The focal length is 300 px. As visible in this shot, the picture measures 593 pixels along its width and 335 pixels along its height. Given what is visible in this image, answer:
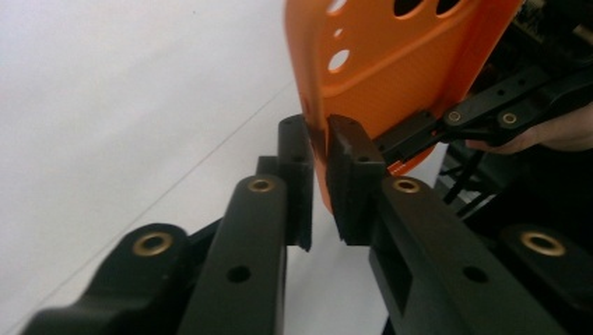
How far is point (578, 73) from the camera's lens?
128 millimetres

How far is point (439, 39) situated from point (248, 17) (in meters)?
0.283

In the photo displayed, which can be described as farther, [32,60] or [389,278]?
[32,60]

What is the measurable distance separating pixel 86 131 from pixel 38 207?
6.0 cm

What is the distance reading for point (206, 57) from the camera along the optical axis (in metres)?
0.295

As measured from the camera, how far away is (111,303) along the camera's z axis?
46 millimetres

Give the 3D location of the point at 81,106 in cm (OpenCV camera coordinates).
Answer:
(-15.9, -4.5, 22.5)

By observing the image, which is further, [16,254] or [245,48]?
[245,48]

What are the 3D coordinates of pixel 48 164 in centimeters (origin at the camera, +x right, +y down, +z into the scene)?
(-16.3, -0.2, 19.9)

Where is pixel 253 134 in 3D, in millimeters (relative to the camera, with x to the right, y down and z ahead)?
(-38, -30, 278)

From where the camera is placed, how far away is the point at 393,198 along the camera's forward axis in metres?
0.069

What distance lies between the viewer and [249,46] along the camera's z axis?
0.327 m

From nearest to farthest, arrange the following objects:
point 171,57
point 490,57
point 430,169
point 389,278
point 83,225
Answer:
1. point 389,278
2. point 490,57
3. point 83,225
4. point 171,57
5. point 430,169

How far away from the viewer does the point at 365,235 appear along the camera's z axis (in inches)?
3.33

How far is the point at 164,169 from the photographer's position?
230mm

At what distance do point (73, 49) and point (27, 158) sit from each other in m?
0.101

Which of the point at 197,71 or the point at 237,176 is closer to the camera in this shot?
the point at 237,176

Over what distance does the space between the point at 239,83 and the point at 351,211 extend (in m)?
0.246

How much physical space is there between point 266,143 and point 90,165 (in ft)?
0.452

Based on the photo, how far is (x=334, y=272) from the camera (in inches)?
9.86

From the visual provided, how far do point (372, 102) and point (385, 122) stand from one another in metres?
0.027

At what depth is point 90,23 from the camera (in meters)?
0.259

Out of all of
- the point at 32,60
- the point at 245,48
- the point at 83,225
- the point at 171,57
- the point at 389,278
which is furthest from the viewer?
the point at 245,48
